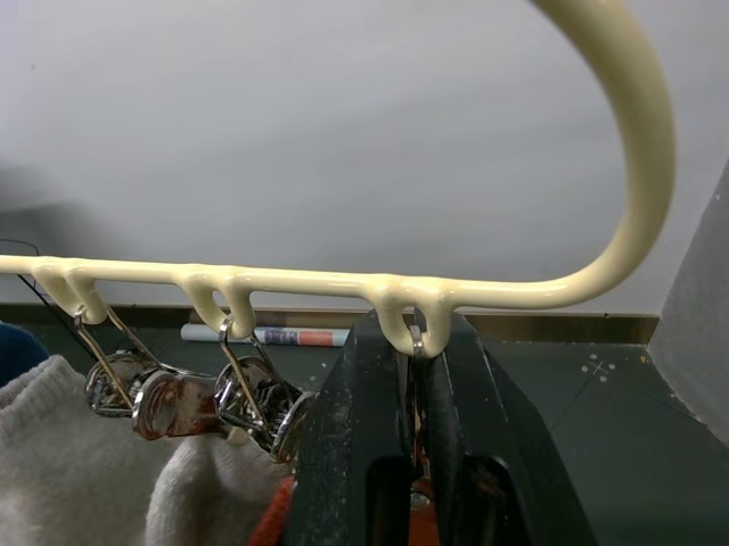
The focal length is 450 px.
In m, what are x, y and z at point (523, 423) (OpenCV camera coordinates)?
(0.023, 0.023, 0.065)

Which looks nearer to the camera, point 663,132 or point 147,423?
point 663,132

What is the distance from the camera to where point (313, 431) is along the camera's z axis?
6.6 cm

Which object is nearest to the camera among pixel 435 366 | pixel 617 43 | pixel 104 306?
pixel 617 43

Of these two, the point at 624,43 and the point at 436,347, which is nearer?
the point at 624,43

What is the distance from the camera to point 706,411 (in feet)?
2.880

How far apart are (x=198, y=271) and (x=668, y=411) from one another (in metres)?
1.112

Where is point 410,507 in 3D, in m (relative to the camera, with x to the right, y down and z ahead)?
(0.007, 0.037, 0.068)

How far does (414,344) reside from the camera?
0.080 metres

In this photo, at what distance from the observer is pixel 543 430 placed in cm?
6.5

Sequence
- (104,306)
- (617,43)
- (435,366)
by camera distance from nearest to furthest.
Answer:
(617,43), (435,366), (104,306)

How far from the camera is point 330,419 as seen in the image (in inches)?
2.61

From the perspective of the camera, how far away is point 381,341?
8.0cm

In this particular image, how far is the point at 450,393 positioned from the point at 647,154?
4.4 cm

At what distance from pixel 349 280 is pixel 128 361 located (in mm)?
69

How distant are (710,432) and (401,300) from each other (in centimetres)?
110.7

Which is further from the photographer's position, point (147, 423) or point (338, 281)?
point (147, 423)

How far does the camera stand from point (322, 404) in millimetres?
70

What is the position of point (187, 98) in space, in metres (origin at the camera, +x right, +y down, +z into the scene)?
(-0.323, -0.312, 0.803)

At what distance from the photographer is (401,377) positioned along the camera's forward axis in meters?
0.073

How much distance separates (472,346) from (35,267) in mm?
95

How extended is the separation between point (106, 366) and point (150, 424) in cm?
1.9

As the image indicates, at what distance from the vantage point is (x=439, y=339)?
7.7cm
